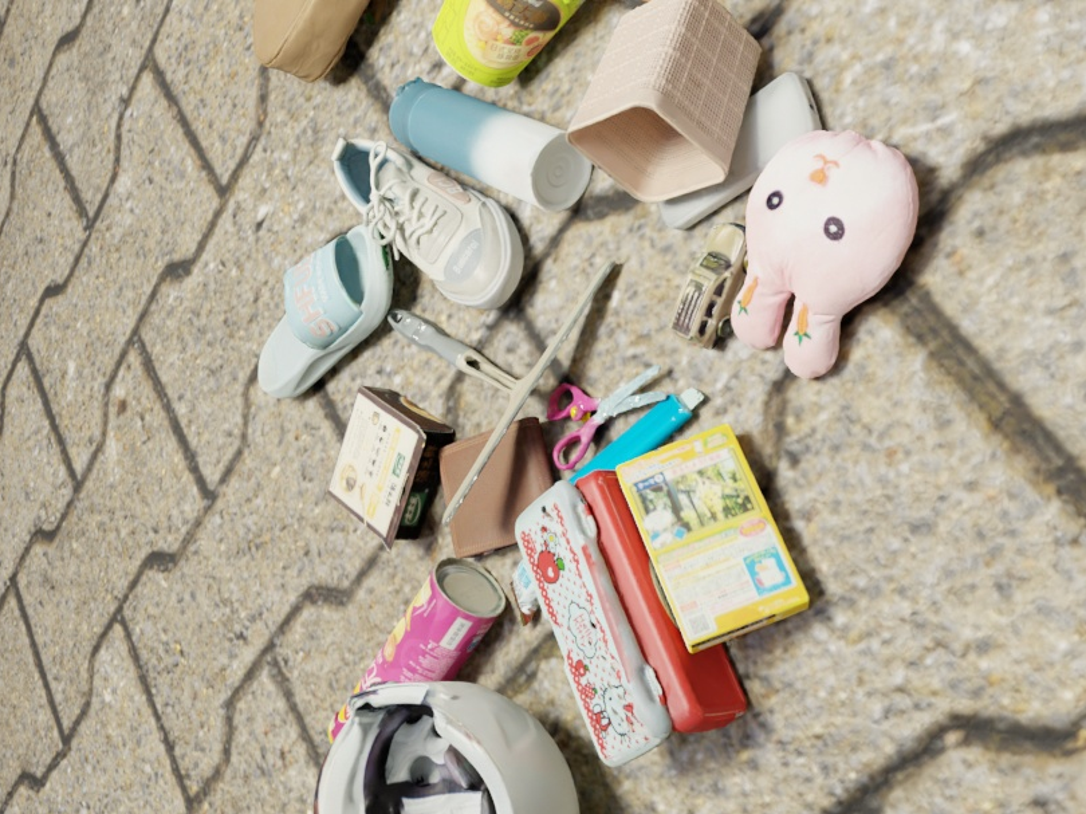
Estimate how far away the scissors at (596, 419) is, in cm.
95.3
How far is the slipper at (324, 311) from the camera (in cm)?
119.8
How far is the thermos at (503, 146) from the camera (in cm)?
104.1
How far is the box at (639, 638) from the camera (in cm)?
89.1
